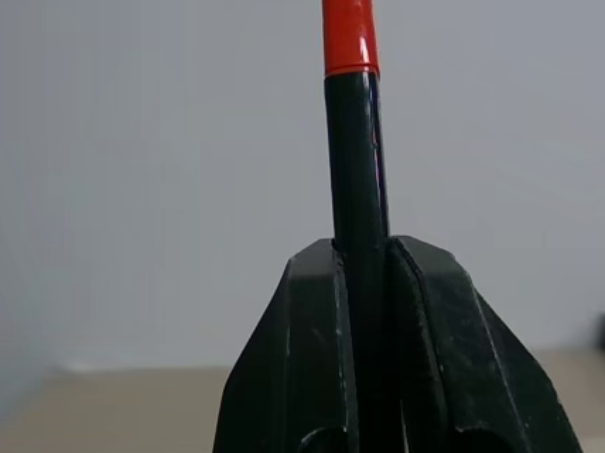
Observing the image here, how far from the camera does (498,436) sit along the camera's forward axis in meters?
0.06

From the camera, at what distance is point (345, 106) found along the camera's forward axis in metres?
0.10

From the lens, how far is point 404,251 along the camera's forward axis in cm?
8.8

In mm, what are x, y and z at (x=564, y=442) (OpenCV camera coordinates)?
(28, 23, 58)

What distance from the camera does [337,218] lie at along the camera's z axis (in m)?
0.10

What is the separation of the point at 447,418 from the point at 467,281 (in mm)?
22

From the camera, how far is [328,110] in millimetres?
106

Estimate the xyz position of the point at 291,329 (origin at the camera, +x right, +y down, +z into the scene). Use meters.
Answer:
(-0.001, 0.013, 0.070)

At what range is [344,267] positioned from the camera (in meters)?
0.09

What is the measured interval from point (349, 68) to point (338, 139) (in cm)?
1.4

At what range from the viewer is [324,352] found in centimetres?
6.6

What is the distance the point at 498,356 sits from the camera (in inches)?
2.59

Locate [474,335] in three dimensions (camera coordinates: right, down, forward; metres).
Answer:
(0.021, 0.013, 0.067)

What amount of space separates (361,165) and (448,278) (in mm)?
29

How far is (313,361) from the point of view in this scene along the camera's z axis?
6.5cm
